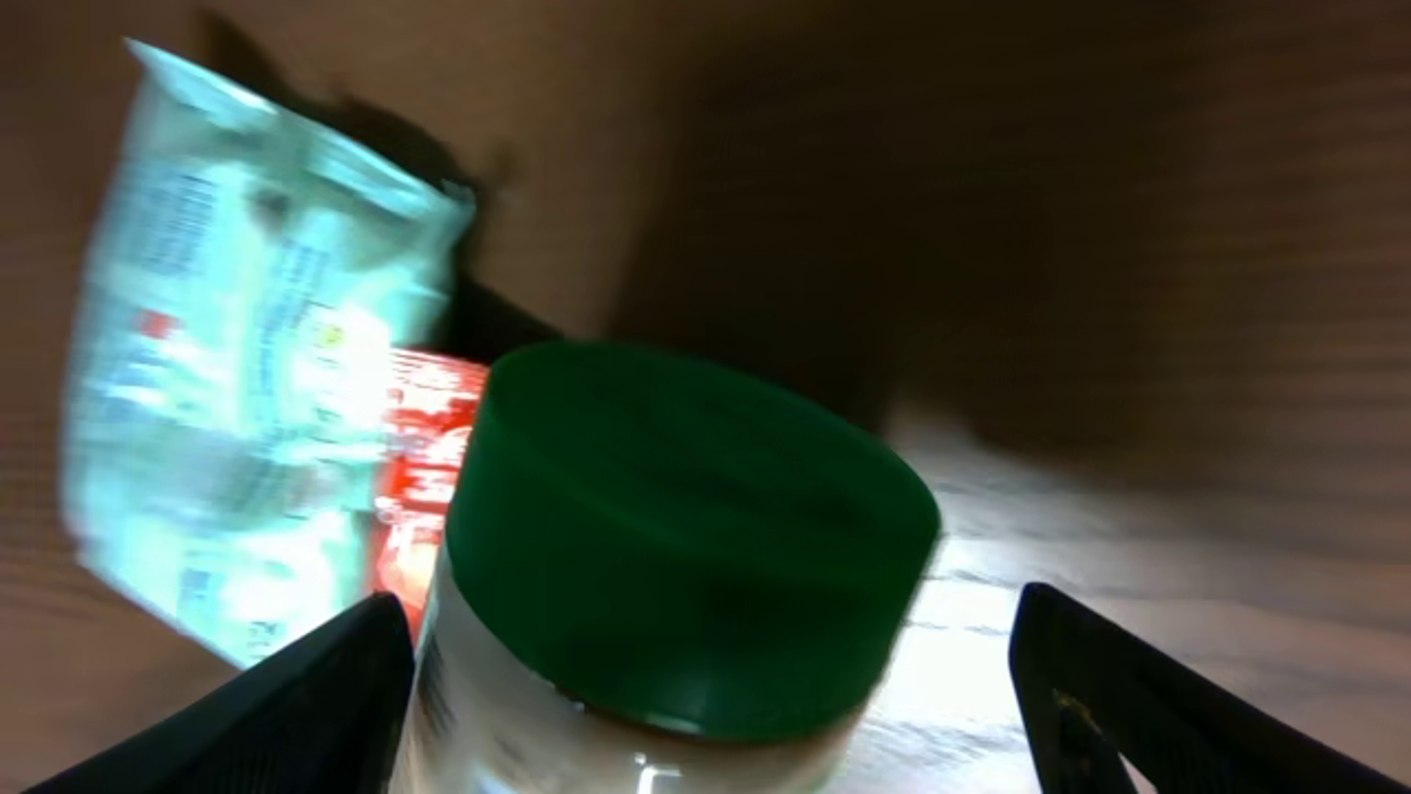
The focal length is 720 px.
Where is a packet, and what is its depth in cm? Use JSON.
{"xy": [272, 243], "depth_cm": 13.4}
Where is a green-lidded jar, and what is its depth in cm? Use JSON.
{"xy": [600, 620], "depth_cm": 7.5}
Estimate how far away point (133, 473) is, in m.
0.143
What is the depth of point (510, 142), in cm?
14.0
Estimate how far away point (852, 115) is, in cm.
11.9
